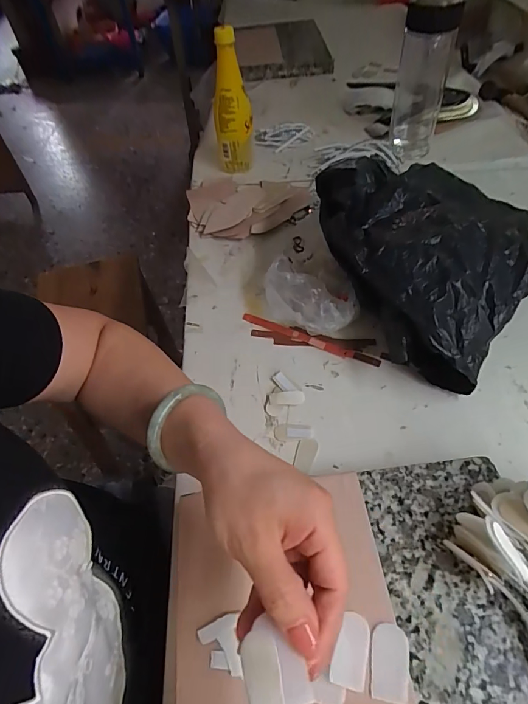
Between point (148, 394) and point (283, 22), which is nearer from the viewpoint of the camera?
point (148, 394)

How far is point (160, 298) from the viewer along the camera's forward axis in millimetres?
1561

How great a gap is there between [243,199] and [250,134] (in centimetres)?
12.5

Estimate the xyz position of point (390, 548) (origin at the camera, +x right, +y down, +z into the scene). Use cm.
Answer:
(10.0, 15.6, 32.1)

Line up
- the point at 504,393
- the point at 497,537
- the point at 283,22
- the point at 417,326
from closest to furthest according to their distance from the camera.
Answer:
1. the point at 497,537
2. the point at 417,326
3. the point at 504,393
4. the point at 283,22

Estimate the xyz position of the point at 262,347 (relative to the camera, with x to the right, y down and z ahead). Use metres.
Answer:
(-0.002, -0.006, 0.490)

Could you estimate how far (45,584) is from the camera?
203mm

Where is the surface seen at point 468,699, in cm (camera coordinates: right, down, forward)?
(13.3, 22.7, 26.4)

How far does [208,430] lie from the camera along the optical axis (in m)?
0.266

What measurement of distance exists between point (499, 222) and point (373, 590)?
0.377 meters

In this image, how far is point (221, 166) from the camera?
0.747 m

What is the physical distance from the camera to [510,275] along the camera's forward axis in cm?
40.4

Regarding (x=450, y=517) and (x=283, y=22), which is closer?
(x=450, y=517)

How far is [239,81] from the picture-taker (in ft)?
2.046

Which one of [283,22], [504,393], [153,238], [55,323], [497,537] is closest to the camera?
[497,537]

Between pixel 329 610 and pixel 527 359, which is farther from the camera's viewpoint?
pixel 527 359

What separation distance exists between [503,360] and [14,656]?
1.581ft

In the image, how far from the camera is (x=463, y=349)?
393 millimetres

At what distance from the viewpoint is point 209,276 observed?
55.8 cm

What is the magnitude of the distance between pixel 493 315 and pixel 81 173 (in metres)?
2.325

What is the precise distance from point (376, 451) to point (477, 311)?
0.541 ft

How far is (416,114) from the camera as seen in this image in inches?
31.20

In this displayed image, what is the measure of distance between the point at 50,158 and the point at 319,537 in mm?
2809
